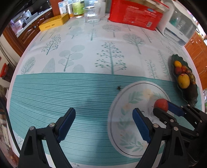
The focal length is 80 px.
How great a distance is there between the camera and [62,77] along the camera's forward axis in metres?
0.19

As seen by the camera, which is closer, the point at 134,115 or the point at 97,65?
the point at 134,115

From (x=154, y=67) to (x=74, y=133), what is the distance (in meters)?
0.29

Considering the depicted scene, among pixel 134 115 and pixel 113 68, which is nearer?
pixel 134 115

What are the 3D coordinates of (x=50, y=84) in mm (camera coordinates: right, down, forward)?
(-141, -8, 179)

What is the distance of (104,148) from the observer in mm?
136

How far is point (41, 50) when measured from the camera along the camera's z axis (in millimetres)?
224

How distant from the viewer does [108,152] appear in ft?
0.43

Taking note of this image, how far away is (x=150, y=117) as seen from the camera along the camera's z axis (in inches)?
6.35

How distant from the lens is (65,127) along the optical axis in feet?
0.25

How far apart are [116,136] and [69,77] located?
7.04 inches

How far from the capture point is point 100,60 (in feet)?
0.68

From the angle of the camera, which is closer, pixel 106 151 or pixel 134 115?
pixel 134 115

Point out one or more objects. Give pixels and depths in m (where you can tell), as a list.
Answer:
- glass (92, 15)
- home dining table (90, 54): 0.214 m

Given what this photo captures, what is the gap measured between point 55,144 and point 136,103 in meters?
0.17

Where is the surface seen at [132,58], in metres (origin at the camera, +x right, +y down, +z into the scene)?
(0.087, -0.086, 0.216)

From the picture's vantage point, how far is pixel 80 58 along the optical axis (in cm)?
20.8

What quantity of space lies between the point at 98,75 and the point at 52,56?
0.18 meters
